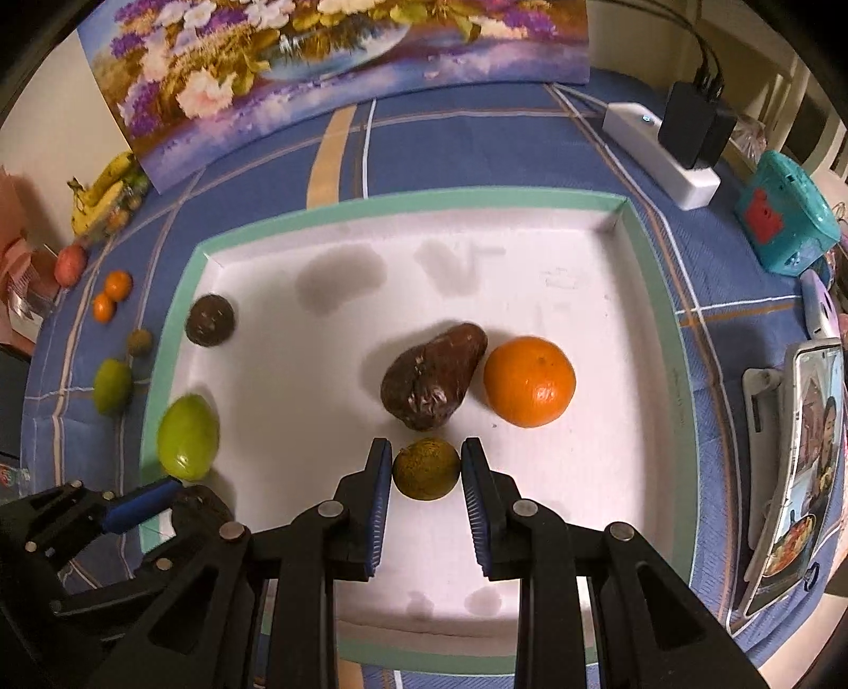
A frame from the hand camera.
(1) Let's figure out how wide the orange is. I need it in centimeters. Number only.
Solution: 3.8
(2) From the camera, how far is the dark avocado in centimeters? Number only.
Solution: 12.5
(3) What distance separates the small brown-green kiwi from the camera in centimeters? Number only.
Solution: 11.4
